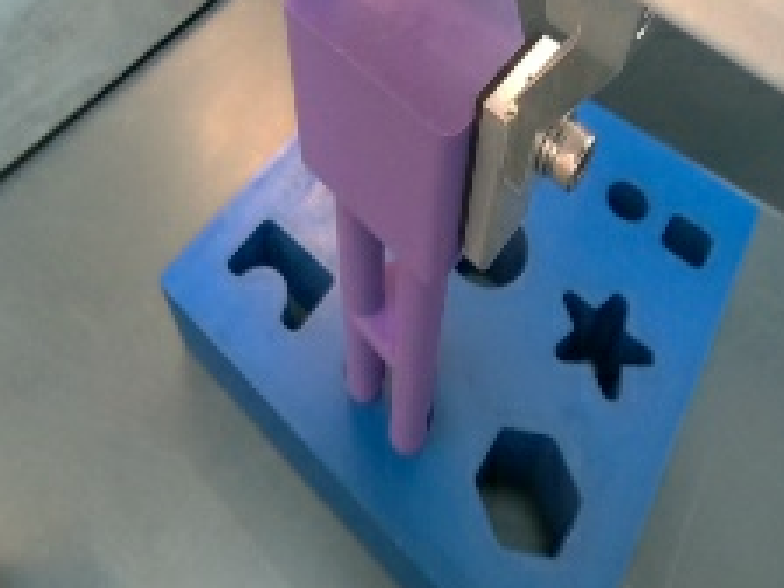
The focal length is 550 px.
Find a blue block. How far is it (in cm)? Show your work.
Location: (516, 526)
Opposite edges: (338, 508), (707, 175)
Size in pixels = √((707 - 338)² + (508 - 175)²) = 497 px
Real size ≈ 24.4 cm
Distance from the camera = focal length × real size / size in pixels = 550 × 24.4 / 497 = 27.0 cm
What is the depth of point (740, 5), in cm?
6.7
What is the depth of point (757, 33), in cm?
6.6
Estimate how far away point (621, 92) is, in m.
0.391
